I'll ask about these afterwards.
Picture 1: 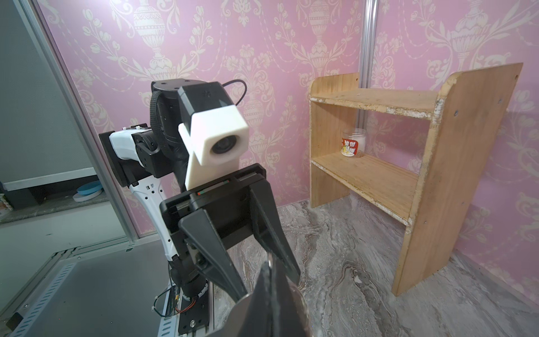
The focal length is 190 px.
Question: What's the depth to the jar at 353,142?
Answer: ~26.7 in

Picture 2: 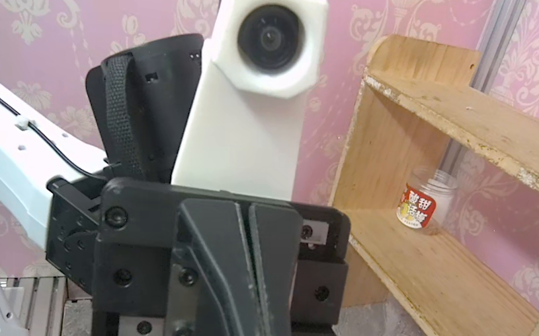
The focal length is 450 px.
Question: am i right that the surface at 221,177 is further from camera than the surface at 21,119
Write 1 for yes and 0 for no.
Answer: 0

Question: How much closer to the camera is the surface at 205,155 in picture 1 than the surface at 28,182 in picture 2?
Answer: 6.4 in

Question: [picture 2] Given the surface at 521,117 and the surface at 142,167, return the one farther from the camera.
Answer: the surface at 521,117

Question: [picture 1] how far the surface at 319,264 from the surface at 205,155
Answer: ~22.3 in

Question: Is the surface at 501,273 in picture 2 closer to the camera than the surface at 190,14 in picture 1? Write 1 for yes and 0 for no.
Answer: 0

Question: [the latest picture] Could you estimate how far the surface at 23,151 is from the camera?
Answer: ~12.0 in

